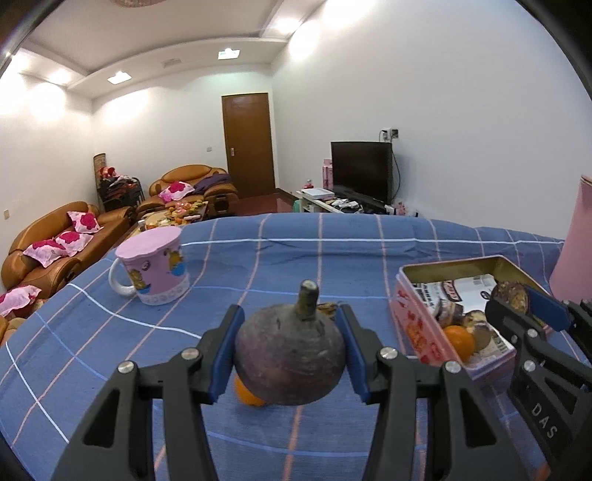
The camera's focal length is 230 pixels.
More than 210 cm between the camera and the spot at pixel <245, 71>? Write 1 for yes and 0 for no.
1
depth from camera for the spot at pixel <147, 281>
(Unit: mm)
247 mm.
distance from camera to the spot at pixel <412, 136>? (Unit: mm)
1217 mm.
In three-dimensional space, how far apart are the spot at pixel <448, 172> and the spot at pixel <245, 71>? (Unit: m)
4.105 m.
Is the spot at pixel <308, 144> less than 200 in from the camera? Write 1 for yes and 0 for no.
1
